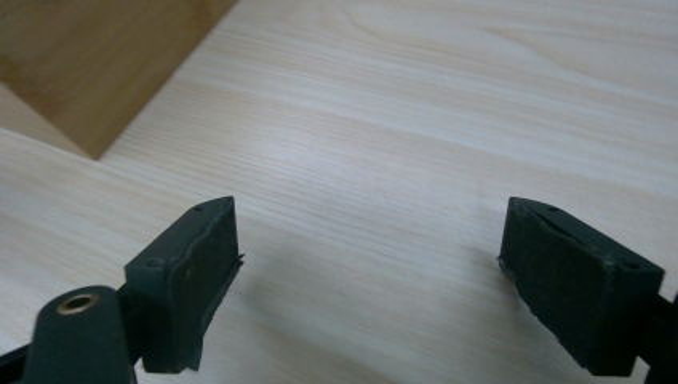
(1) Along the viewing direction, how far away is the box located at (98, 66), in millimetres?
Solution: 126 millimetres
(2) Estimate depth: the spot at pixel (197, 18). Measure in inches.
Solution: 6.4 inches
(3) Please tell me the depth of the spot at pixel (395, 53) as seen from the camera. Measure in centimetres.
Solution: 15.4 centimetres
